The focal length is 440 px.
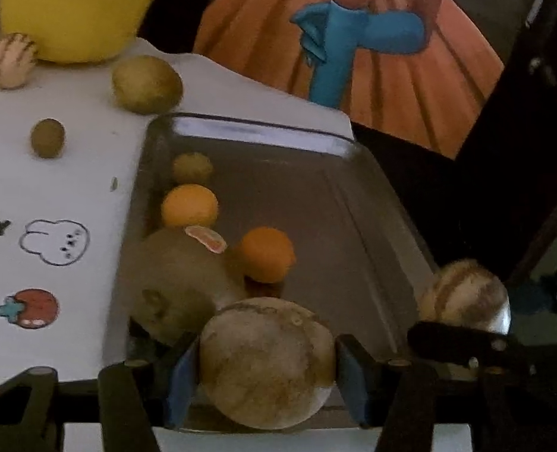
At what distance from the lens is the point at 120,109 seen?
0.388 meters

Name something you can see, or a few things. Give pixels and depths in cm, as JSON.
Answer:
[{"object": "metal tray", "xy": [258, 126], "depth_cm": 40.6}, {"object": "striped fruit", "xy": [12, 59], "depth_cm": 33.4}, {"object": "greenish fruit", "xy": [146, 85], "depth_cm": 37.2}, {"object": "yellow bowl", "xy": [74, 16], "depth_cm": 37.8}]

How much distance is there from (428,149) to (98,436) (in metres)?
0.895

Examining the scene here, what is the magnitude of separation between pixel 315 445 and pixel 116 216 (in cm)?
18.1

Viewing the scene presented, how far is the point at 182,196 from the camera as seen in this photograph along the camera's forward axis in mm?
257

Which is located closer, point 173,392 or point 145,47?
point 173,392

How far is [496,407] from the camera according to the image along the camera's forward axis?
7.6cm

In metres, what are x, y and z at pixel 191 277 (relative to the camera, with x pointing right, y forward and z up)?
(-0.036, 0.181, -0.021)

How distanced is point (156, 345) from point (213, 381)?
0.231 feet

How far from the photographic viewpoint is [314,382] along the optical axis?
0.128 m

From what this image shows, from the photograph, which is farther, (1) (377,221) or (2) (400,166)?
(2) (400,166)

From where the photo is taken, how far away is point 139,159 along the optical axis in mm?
311

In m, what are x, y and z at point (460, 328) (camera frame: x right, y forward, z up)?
(0.082, 0.183, -0.046)

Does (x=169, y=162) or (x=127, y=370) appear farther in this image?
(x=169, y=162)

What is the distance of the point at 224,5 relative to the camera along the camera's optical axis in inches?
29.17

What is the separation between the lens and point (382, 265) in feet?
1.016

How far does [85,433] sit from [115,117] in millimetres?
298

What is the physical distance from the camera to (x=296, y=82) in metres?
0.832
